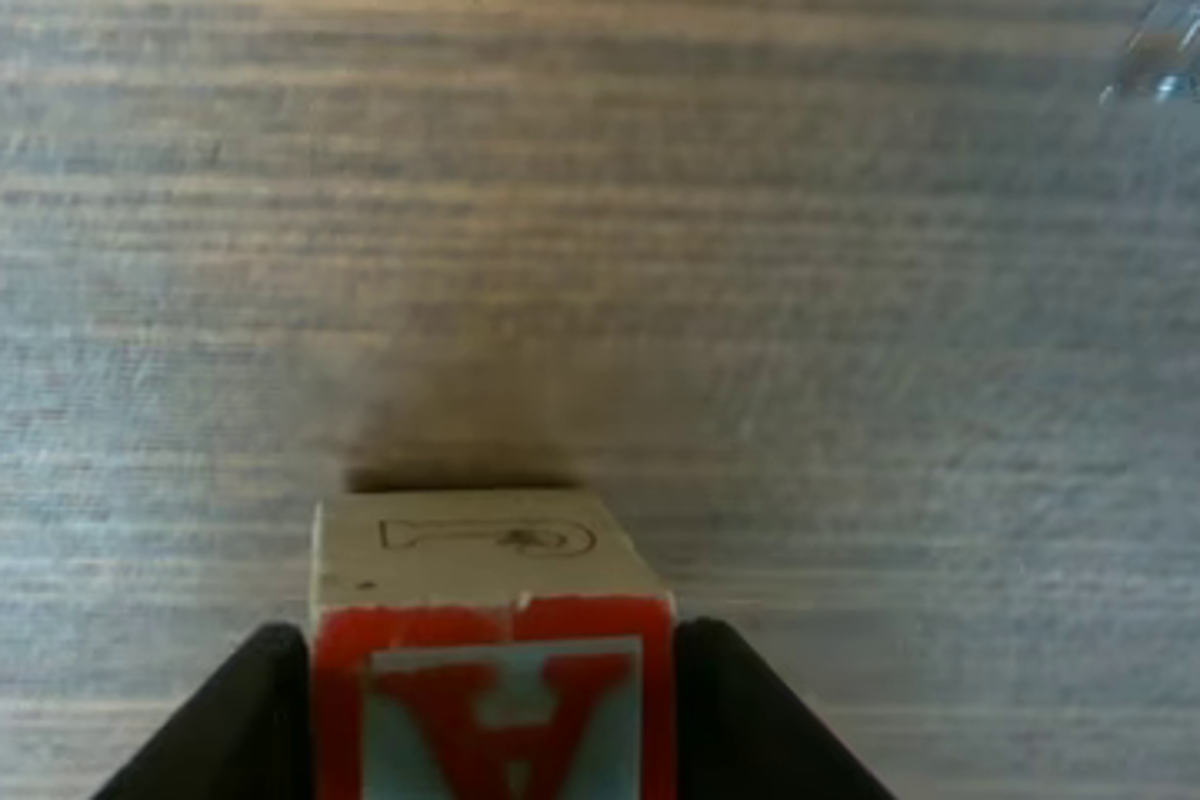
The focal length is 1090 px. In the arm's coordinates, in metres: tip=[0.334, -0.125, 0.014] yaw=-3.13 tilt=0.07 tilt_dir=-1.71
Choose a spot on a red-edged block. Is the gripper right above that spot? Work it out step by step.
Red-edged block: at (491, 608)
Spot straight below the gripper: (490, 678)
Gap right in the image ≈ 0.000 m
Gap up in the image ≈ 0.014 m
Image right, in the arm's axes = (cos(yaw), sin(yaw)) = (cos(-3.13), sin(-3.13)) = (-1.000, -0.012)
Image up, in the arm's axes = (-sin(yaw), cos(yaw)) = (0.012, -1.000)
Move = gap right · image right + gap up · image up = 0.000 · (-1.000, -0.012) + 0.014 · (0.012, -1.000) = (0.000, -0.014) m
Target = tip + move = (0.334, -0.125) + (0.000, -0.014) = (0.334, -0.139) m
Length of the move = √(0.000² + (-0.014)²) = 0.014 m
Lined up (within 0.02 m)? 0.014 < 0.02, so yes
